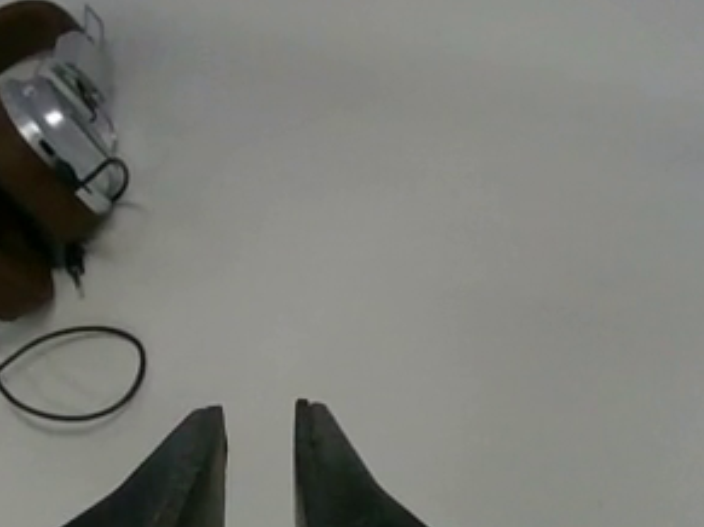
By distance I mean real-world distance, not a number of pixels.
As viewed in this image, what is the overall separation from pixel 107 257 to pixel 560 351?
0.22 metres

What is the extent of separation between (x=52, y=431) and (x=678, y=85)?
11.60 inches

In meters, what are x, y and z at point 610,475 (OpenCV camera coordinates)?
(0.082, 0.067, 0.305)

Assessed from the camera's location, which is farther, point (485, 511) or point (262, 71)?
point (262, 71)

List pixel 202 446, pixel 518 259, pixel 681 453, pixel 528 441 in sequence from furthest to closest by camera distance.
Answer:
pixel 518 259 → pixel 528 441 → pixel 681 453 → pixel 202 446

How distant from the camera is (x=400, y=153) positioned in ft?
1.32

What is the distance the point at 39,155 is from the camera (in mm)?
416

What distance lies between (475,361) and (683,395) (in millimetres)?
71

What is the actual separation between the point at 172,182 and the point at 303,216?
3.18 inches

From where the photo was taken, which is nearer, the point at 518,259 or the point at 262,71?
the point at 518,259

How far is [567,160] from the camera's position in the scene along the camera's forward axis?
0.37m

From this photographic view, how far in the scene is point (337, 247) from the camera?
39.4 centimetres

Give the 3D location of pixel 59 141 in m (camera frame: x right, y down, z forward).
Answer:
(-0.130, -0.054, 0.420)

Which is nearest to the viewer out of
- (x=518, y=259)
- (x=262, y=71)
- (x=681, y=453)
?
(x=681, y=453)

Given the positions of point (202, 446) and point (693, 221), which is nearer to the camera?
point (202, 446)

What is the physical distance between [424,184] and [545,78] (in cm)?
6.3

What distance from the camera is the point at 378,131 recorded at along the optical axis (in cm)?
41.2

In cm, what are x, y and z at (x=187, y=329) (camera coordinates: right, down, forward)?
(-7.1, 2.9, 40.9)

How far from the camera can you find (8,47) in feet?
1.78

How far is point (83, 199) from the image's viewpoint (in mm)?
433

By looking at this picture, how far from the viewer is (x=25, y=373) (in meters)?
0.44

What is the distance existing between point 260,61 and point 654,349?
241mm

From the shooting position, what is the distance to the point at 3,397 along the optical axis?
1.441 feet
